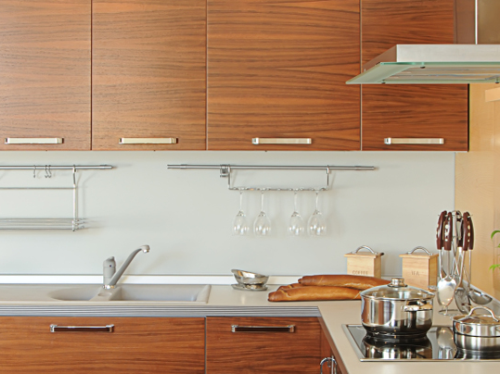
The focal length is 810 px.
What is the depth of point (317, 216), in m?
3.92
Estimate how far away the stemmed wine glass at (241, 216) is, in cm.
388.9
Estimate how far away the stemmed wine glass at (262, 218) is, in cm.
391.6
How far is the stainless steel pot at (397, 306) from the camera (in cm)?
255.3
